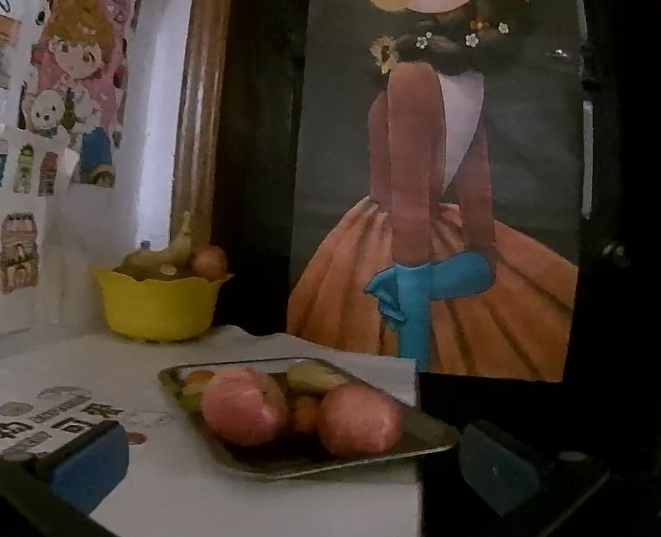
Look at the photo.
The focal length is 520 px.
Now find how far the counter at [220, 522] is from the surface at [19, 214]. 50.3 cm.
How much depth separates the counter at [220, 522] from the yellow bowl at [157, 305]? 41.7 cm.
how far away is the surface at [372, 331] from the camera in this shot 107.3 cm.
